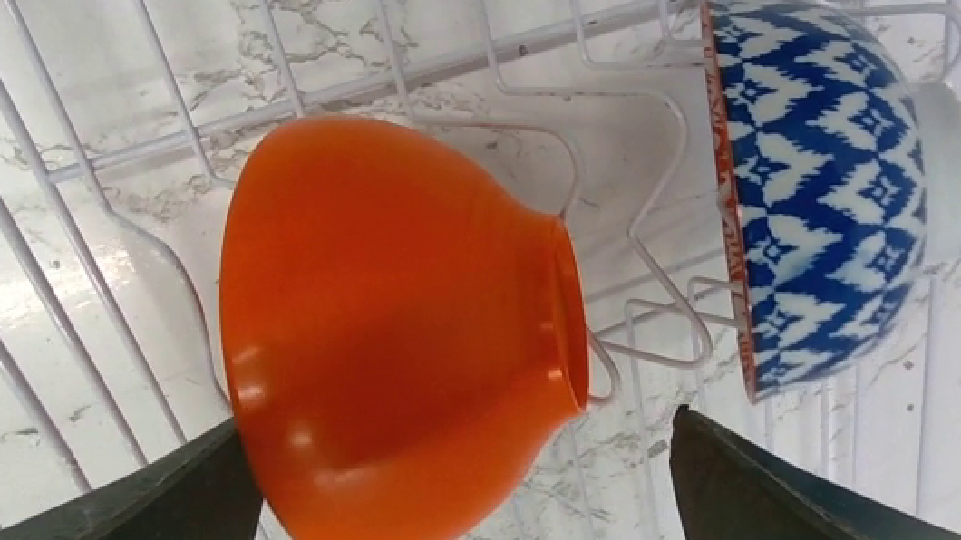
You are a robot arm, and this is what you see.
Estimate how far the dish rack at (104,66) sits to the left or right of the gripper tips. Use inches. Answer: Maybe 4.2 in to the left.
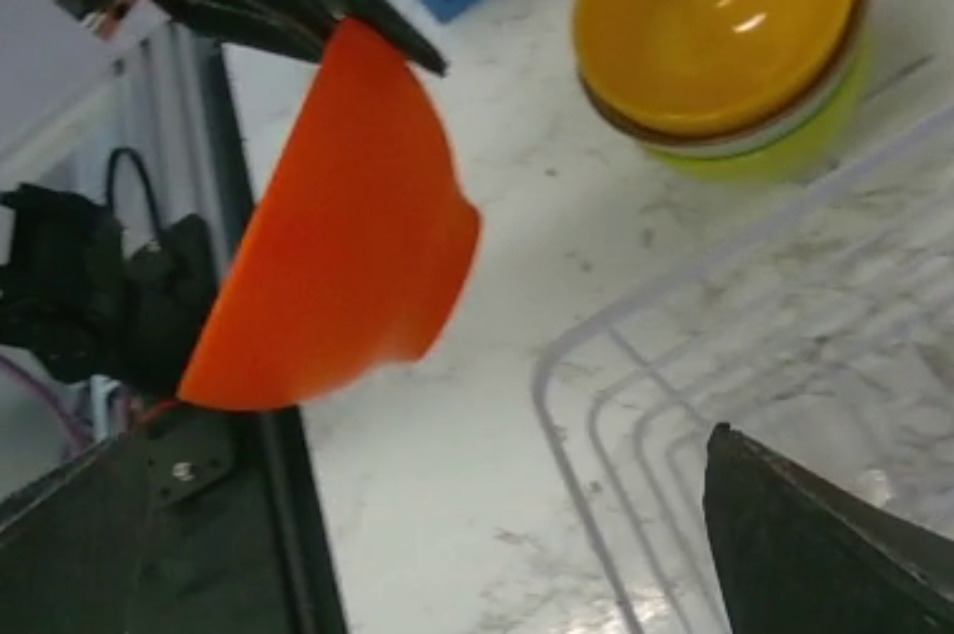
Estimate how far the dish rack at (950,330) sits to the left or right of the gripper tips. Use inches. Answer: Maybe 8.1 in to the right.
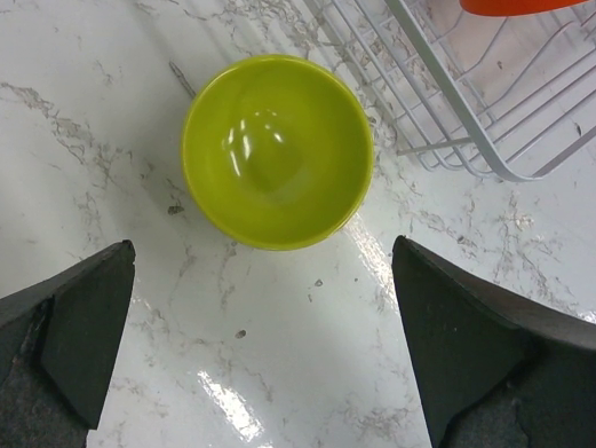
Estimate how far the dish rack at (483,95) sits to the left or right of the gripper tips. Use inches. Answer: Maybe 6.6 in to the right.
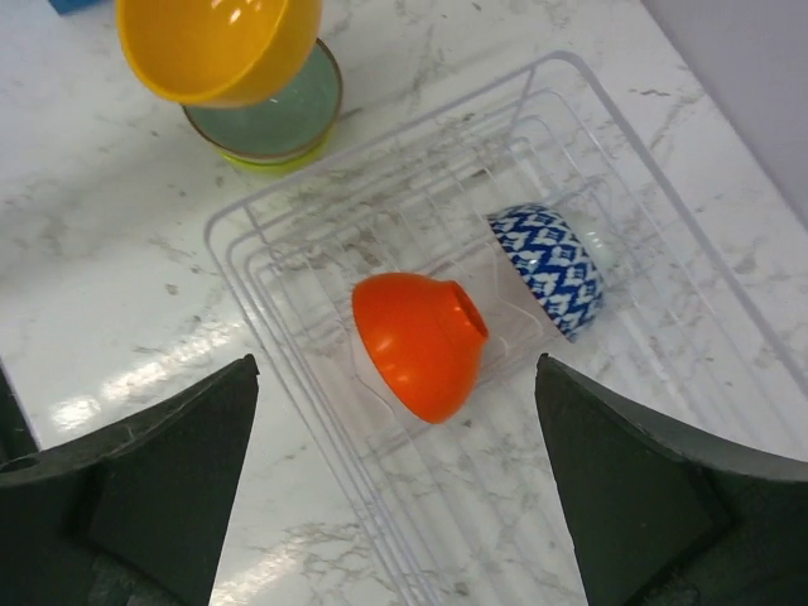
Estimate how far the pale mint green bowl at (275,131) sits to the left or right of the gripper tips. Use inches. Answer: Maybe 3.5 in to the left.
